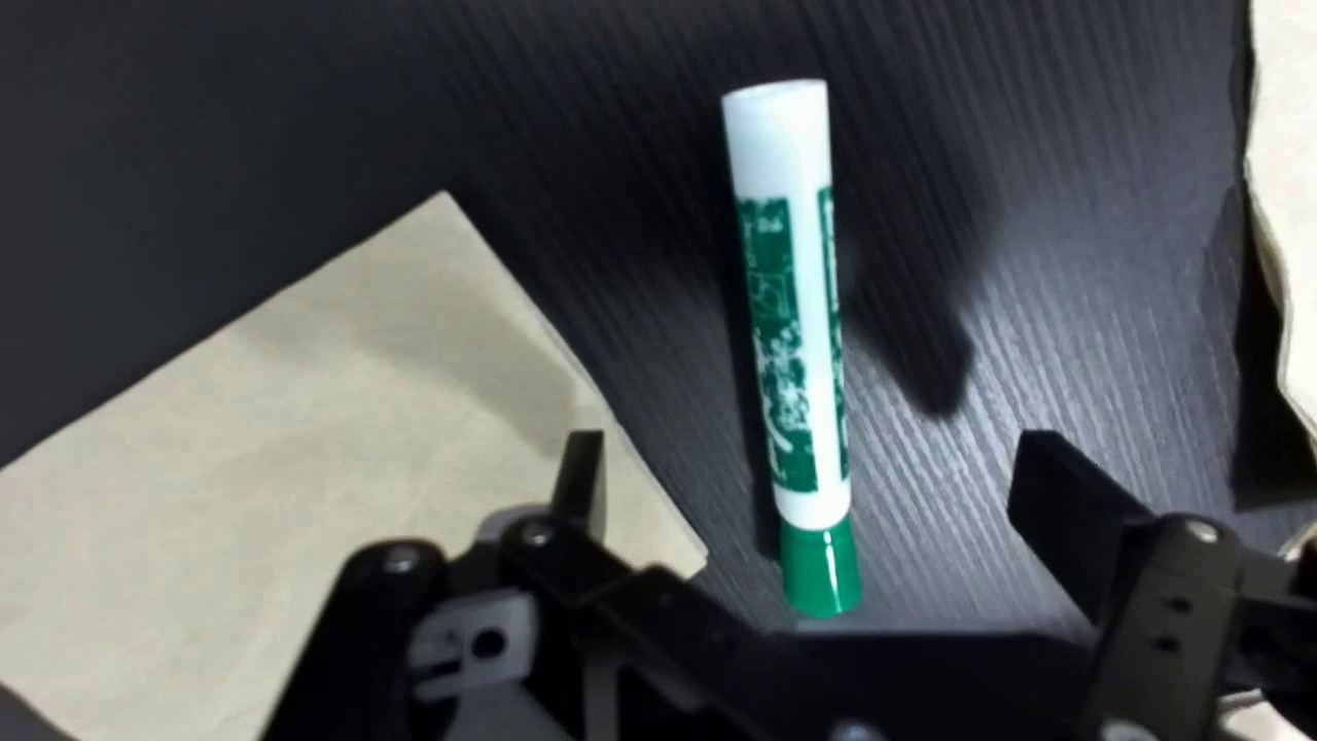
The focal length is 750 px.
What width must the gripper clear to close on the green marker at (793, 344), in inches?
about 0.7 inches

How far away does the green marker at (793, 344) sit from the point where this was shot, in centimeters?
about 14.8 centimeters

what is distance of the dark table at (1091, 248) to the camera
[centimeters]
about 16.2 centimeters

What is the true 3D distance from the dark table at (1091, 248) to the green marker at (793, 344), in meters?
about 0.070 meters

